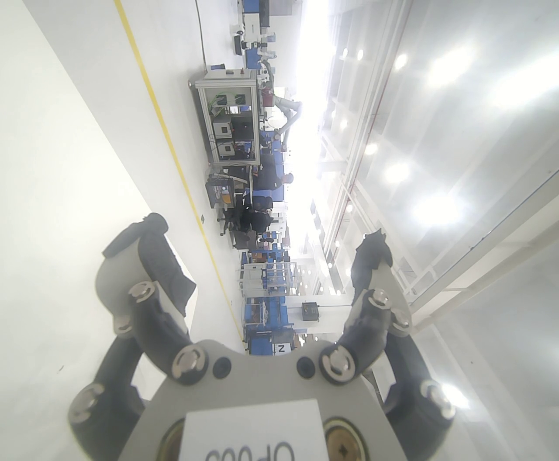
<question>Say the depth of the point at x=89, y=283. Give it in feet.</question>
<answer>about 1.2 feet</answer>
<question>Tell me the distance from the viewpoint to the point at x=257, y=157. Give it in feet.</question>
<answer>about 10.4 feet</answer>
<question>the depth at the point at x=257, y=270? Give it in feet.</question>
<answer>about 18.4 feet</answer>
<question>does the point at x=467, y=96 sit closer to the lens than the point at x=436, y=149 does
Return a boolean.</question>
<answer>true</answer>
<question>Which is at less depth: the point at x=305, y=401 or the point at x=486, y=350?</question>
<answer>the point at x=305, y=401</answer>
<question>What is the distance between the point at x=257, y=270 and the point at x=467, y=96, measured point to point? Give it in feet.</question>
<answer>about 17.2 feet</answer>
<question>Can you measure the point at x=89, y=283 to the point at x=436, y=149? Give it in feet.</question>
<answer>about 15.6 feet</answer>
